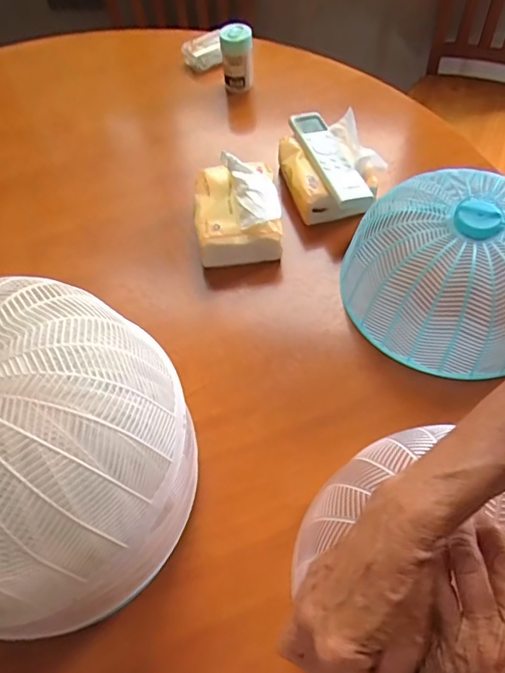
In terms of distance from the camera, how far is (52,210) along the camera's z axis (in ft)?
2.22

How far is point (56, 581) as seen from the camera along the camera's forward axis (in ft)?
1.05

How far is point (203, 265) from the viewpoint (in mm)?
610

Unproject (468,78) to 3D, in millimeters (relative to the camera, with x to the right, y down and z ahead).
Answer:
(555, -663, 1301)

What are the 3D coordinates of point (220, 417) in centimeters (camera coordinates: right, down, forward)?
(-3.2, 8.0, 50.3)

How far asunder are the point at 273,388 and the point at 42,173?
475mm

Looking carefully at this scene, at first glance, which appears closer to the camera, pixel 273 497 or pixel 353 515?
pixel 353 515

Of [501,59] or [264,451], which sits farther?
[501,59]

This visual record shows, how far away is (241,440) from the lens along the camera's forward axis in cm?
49.1

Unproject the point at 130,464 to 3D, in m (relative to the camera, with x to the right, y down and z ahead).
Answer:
(-0.082, 0.086, 0.341)

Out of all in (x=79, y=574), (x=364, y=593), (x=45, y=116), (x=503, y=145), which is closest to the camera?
(x=364, y=593)

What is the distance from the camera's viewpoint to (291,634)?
0.31m

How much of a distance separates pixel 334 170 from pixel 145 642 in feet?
1.72

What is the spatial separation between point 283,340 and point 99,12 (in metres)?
1.27

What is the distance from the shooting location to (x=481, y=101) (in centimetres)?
124.0

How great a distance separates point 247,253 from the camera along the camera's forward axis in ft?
1.94

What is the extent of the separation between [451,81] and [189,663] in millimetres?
1371

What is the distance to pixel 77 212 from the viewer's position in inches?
26.47

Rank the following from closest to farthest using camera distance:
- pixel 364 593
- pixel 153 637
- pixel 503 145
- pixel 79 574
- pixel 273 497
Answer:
pixel 364 593 < pixel 79 574 < pixel 153 637 < pixel 273 497 < pixel 503 145

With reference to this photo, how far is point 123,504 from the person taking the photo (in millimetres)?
341

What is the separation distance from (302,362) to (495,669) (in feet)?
1.03

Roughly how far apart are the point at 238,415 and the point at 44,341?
0.763 ft

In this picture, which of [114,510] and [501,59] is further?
[501,59]
